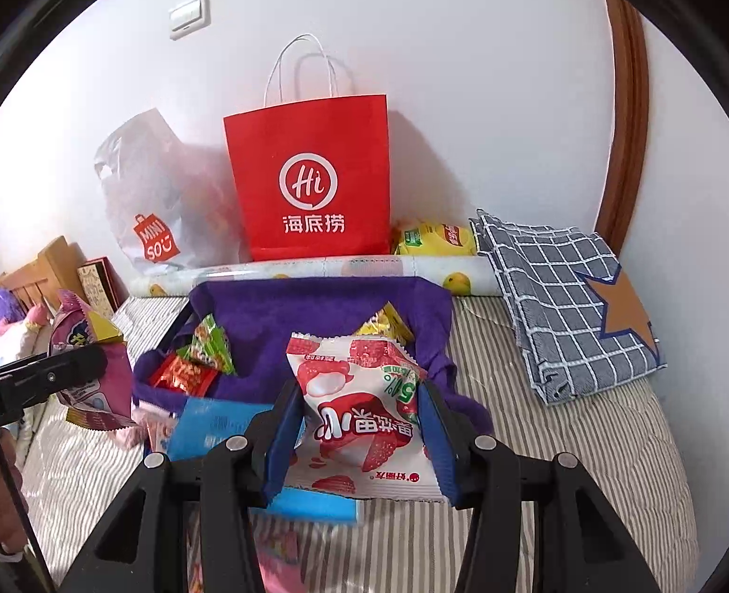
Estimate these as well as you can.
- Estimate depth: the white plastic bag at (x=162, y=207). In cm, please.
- 35.6 cm.
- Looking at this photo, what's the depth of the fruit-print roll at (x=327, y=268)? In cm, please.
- 39.5 cm.
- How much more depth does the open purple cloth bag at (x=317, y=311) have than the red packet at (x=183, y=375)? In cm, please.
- 12.0 cm.
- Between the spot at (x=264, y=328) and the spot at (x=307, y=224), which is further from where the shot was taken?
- The spot at (x=307, y=224).
